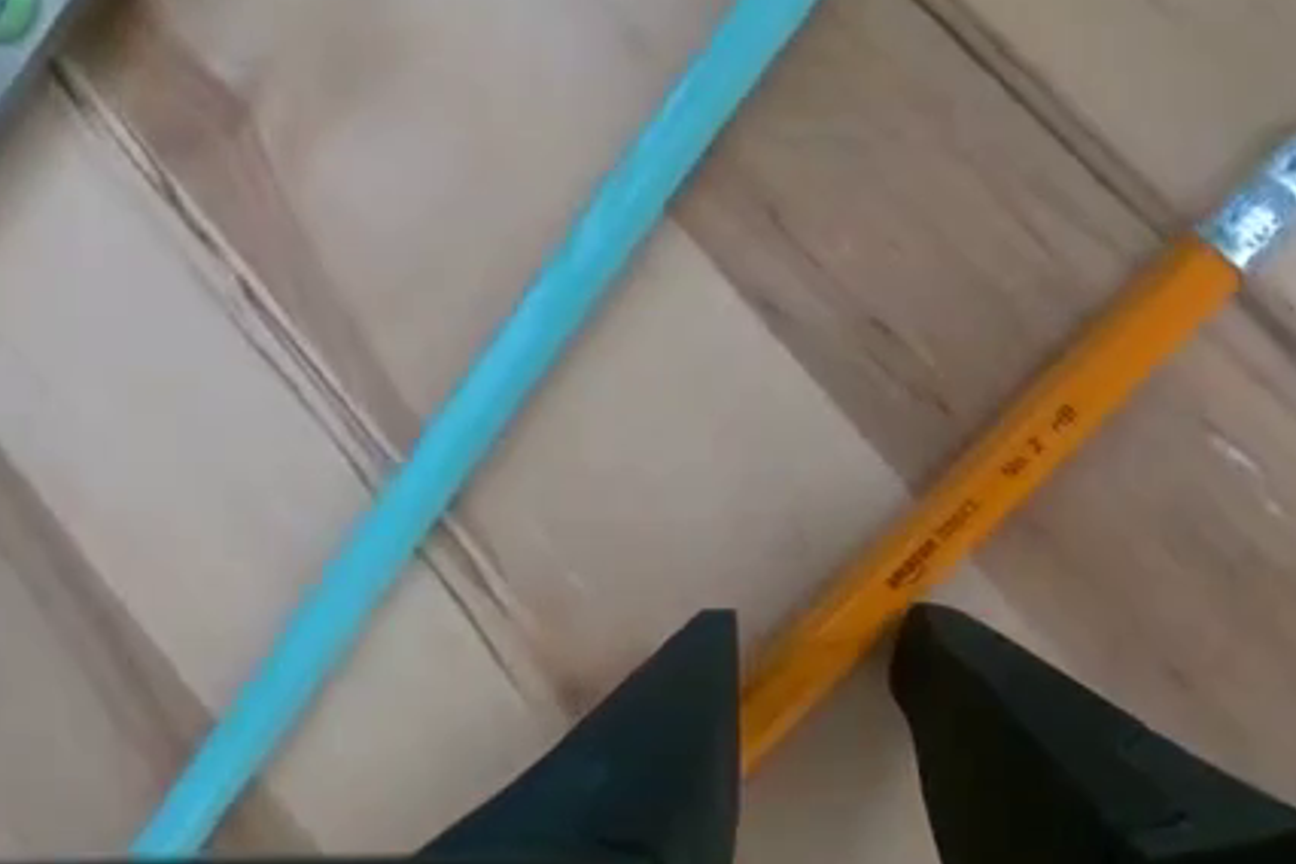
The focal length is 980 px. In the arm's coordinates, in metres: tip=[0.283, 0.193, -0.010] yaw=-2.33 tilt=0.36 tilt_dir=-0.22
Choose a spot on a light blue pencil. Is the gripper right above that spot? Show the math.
Light blue pencil: pixel (777, 1)
Where the gripper would land: (826, 643)
Offset right in the picture ≈ -0.005 m
Offset up in the picture ≈ 0.069 m
Picture right, in the arm's axes = (cos(yaw), sin(yaw)) = (cos(-2.33), sin(-2.33)) = (-0.688, -0.725)
Picture up, in the arm's axes = (-sin(yaw), cos(yaw)) = (0.725, -0.688)
Move = offset right * picture right + offset up * picture up = -0.005 * (-0.688, -0.725) + 0.069 * (0.725, -0.688) = (0.053, -0.044) m
Goal = tip + move = (0.283, 0.193) + (0.053, -0.044) = (0.336, 0.149) m
Length of the move = sqrt(0.053^2 + (-0.044)^2) = 0.069 m
Lined up (within 0.02 m)? 0.069 >= 0.02, so no
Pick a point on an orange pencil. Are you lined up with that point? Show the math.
Orange pencil: pixel (1181, 290)
Where the gripper would land: (826, 643)
Offset right in the picture ≈ 0.036 m
Offset up in the picture ≈ 0.038 m
Picture right, in the arm's axes = (cos(yaw), sin(yaw)) = (cos(-2.33), sin(-2.33)) = (-0.688, -0.725)
Picture up, in the arm's axes = (-sin(yaw), cos(yaw)) = (0.725, -0.688)
Move = offset right * picture right + offset up * picture up = 0.036 * (-0.688, -0.725) + 0.038 * (0.725, -0.688) = (0.003, -0.052) m
Goal = tip + move = (0.283, 0.193) + (0.003, -0.052) = (0.286, 0.141) m
Length of the move = sqrt(0.003^2 + (-0.052)^2) = 0.052 m
Lined up (within 0.02 m)? 0.052 >= 0.02, so no
